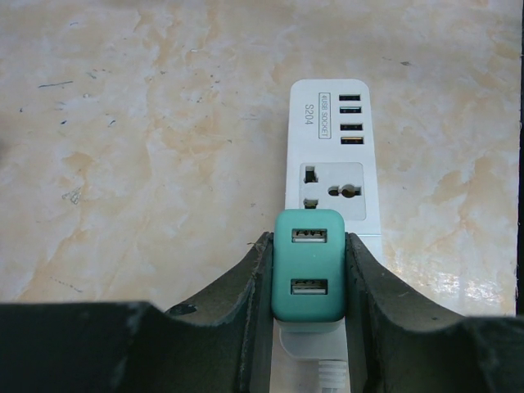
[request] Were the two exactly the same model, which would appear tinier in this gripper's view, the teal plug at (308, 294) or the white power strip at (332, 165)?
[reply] the white power strip
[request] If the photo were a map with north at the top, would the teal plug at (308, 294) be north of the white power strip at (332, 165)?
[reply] no
